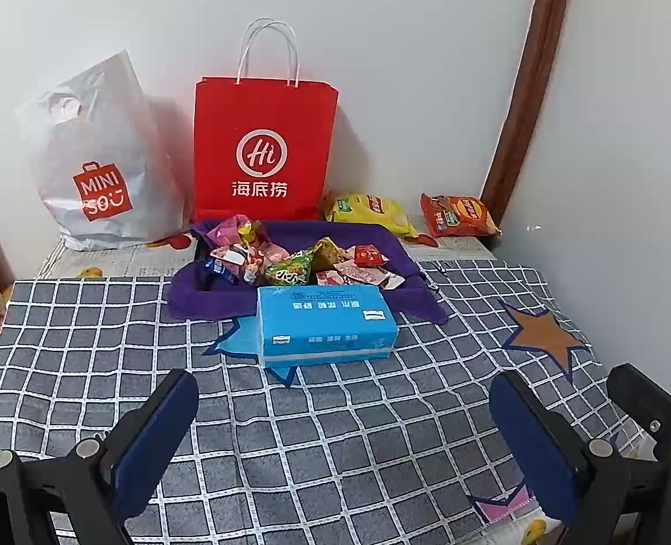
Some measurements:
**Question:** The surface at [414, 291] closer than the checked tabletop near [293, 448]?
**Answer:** No

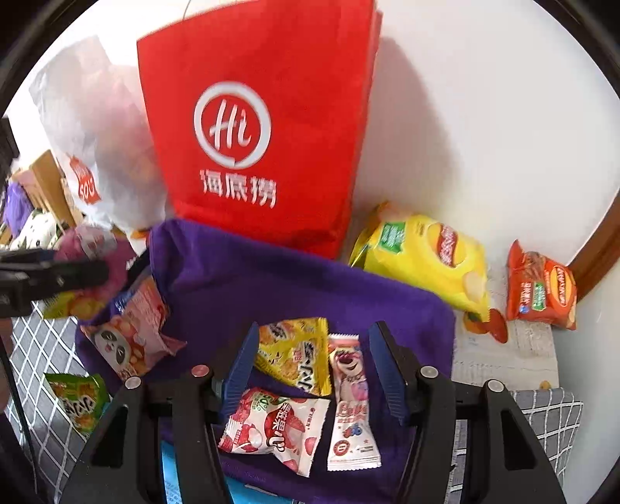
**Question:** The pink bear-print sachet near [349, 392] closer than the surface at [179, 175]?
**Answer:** Yes

